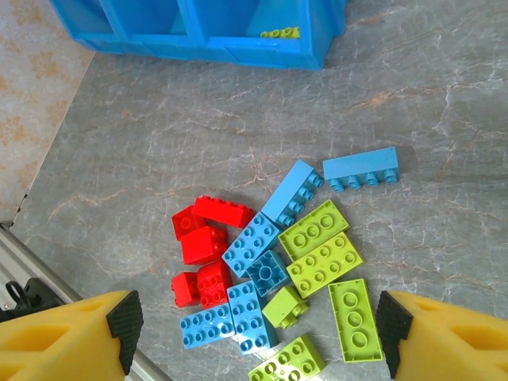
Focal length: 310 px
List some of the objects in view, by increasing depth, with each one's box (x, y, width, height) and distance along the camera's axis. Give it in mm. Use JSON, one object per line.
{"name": "green toy brick", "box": [248, 334, 77, 47], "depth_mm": 267}
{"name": "green toy brick", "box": [329, 279, 54, 84], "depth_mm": 267}
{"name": "blue toy brick", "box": [323, 147, 76, 45], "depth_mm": 269}
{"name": "green toy brick", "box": [263, 286, 46, 43], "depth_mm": 272}
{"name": "green toy brick", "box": [287, 232, 76, 66], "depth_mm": 275}
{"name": "blue toy brick", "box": [228, 281, 50, 74], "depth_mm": 291}
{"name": "blue toy brick", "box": [261, 160, 62, 67], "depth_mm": 296}
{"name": "green toy brick", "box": [279, 200, 70, 62], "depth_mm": 299}
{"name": "blue toy brick", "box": [247, 250, 43, 47], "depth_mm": 306}
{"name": "blue toy brick", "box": [222, 212, 58, 66], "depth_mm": 314}
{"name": "blue toy brick", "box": [180, 303, 56, 46], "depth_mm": 315}
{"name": "red toy brick", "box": [192, 195, 64, 34], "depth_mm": 324}
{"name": "red toy brick", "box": [171, 272, 29, 36], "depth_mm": 326}
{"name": "red toy brick", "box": [197, 259, 36, 50], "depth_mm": 326}
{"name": "red toy brick", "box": [180, 226, 49, 39], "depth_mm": 326}
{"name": "red toy brick", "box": [171, 206, 35, 35], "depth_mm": 359}
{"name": "blue plastic bin", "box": [52, 0, 295, 70], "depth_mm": 375}

